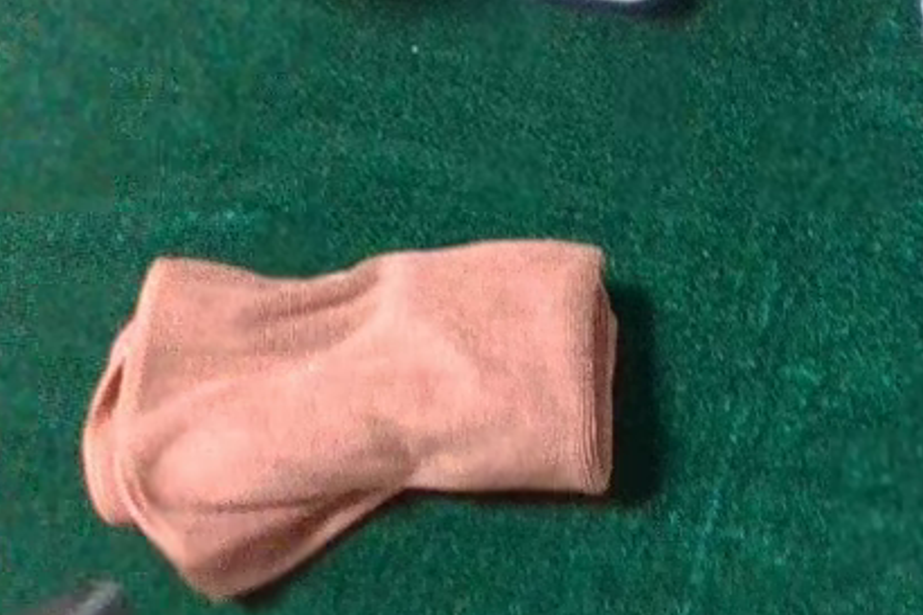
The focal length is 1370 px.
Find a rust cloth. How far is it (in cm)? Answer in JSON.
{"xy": [356, 399], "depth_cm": 44.9}
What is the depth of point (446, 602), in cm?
45.8
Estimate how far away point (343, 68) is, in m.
0.50
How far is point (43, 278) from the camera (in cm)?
49.8
